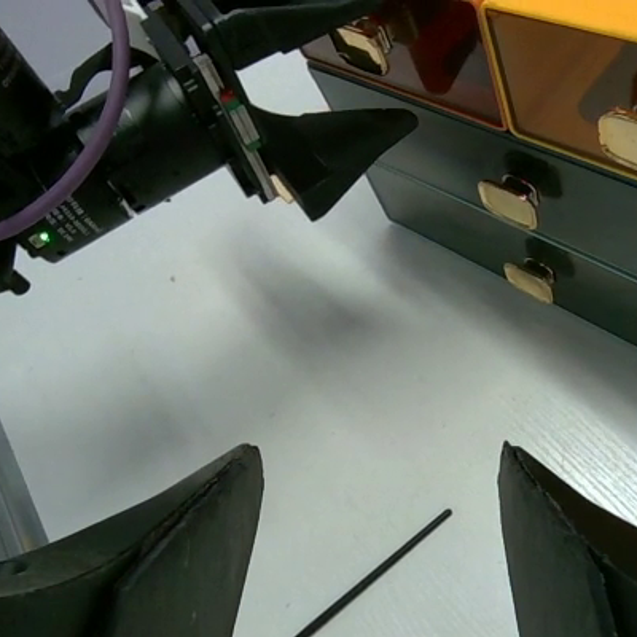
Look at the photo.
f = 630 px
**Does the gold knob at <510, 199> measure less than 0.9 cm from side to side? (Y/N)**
N

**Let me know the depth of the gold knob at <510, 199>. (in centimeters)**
33.2 cm

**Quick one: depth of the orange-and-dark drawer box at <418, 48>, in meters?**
0.299 m

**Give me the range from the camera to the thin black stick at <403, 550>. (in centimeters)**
40.3 cm

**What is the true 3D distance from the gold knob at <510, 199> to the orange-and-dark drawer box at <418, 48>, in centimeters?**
8.7 cm

